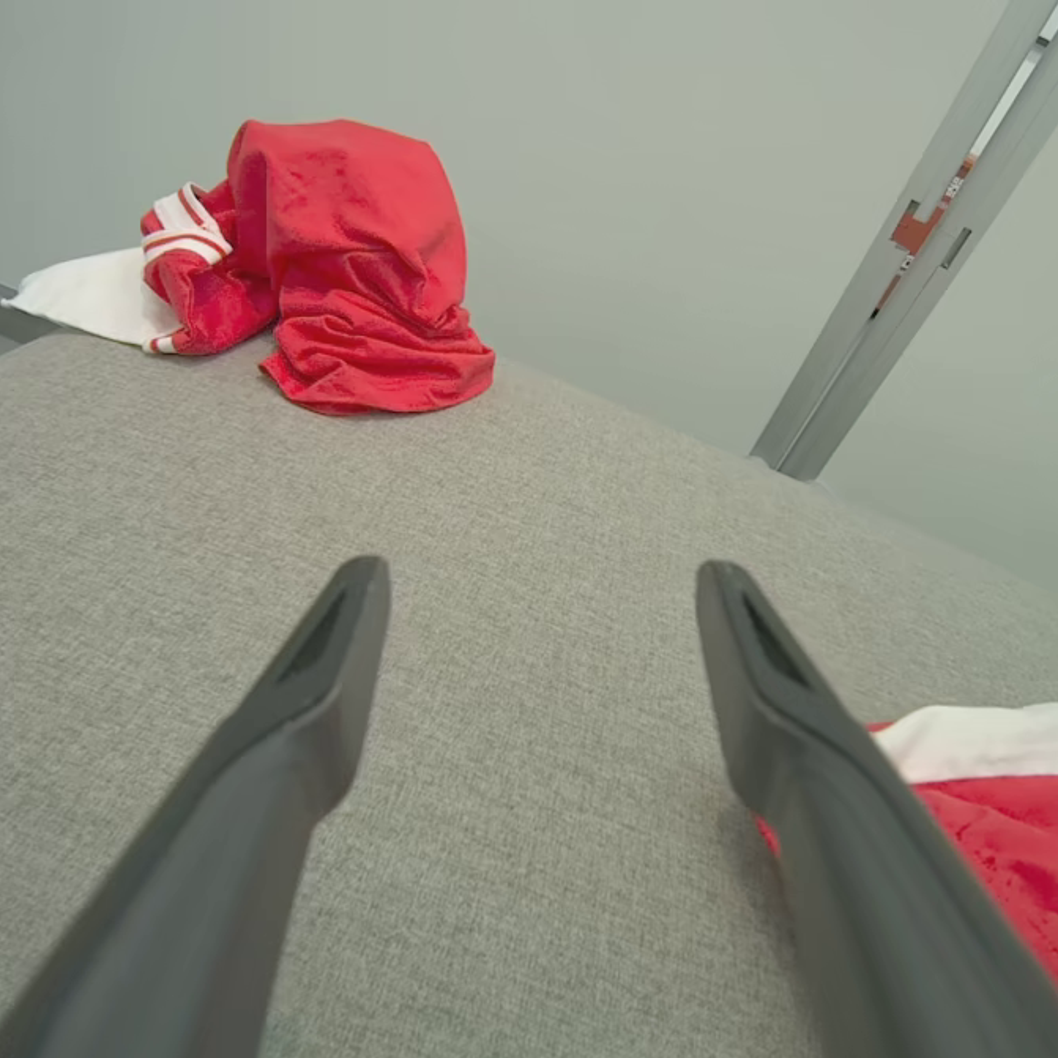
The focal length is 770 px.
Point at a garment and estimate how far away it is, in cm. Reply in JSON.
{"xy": [319, 242], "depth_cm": 34.9}
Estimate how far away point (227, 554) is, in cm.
26.0
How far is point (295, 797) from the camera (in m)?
0.07
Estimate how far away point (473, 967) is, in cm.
18.4
